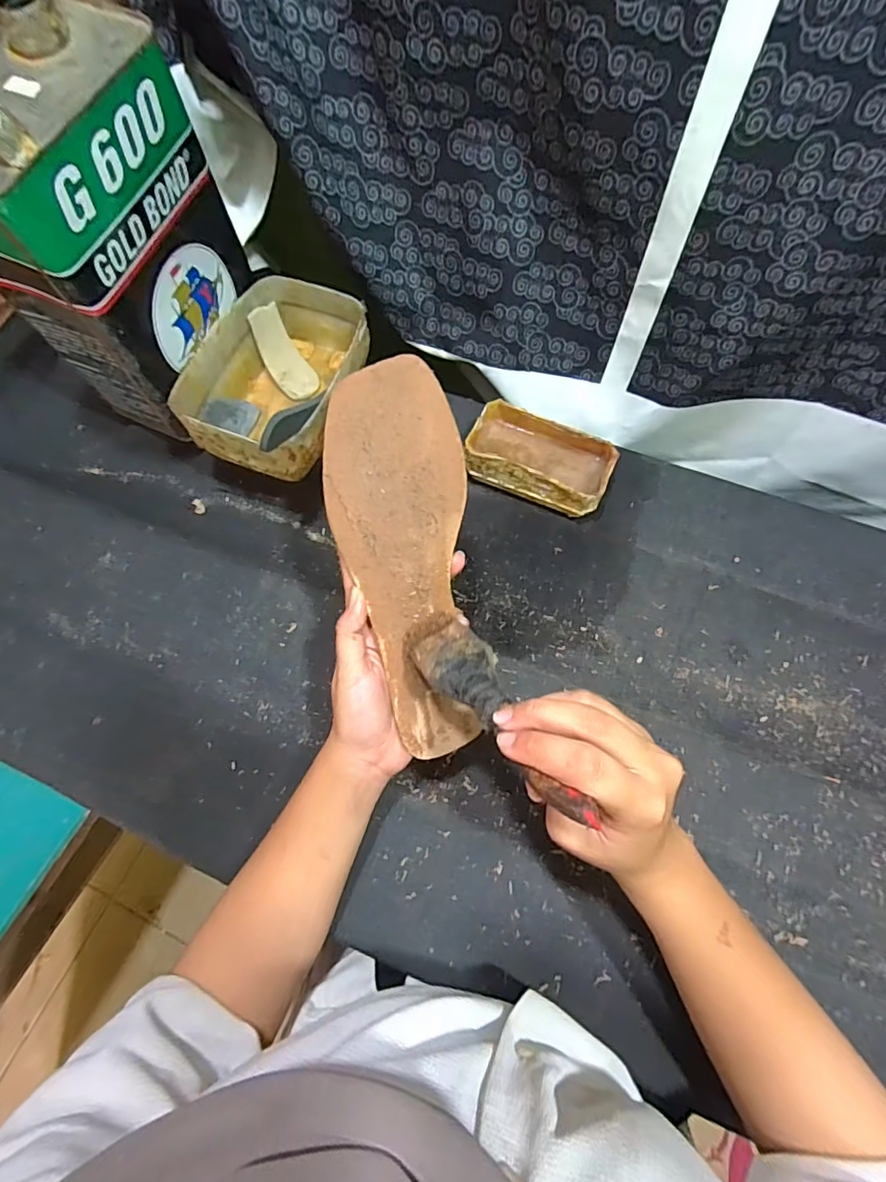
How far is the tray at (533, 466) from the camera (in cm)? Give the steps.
Edges: (468, 433), (607, 488)
Real size: about 13.4 cm
Size in the image = sqrt((607 - 468)^2 + (488 - 433)^2) = 149 px
Focal length: about 520 px
Distance from the camera = focal length * real size / size in the image = 520 * 13.4 / 149 = 46.8 cm
